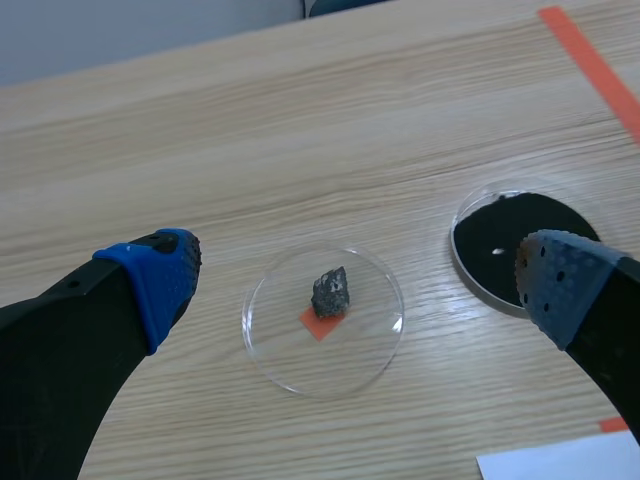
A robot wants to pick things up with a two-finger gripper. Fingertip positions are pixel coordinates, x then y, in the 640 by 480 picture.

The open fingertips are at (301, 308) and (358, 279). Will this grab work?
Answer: Yes

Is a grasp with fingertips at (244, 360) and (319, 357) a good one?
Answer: No

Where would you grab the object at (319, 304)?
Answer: [[297, 299], [368, 295]]

